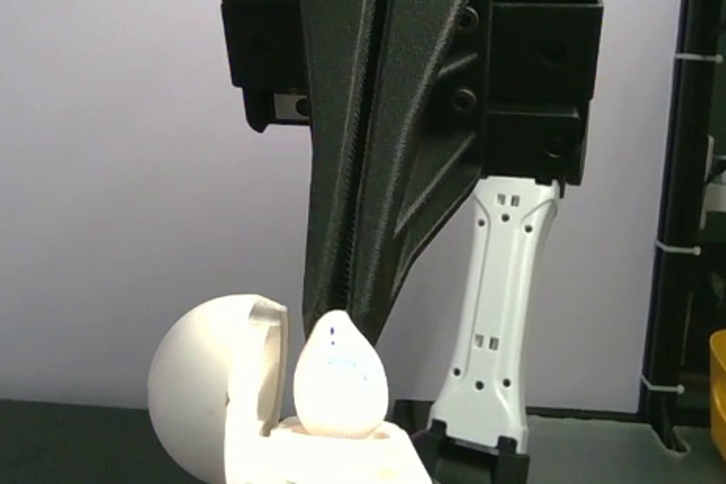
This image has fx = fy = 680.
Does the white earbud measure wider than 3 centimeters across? no
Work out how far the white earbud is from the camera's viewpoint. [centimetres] 12 centimeters
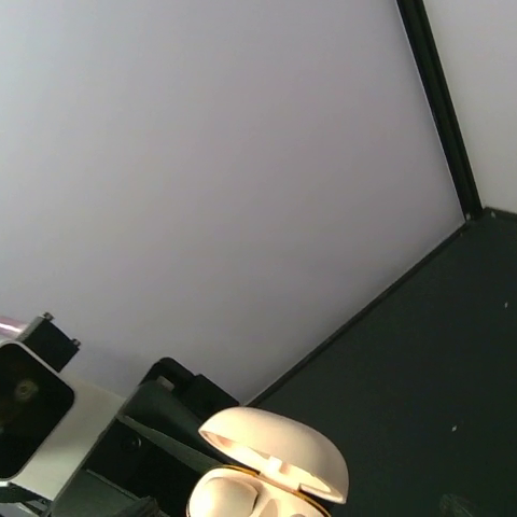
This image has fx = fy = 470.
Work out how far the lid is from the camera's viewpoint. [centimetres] 14 centimeters
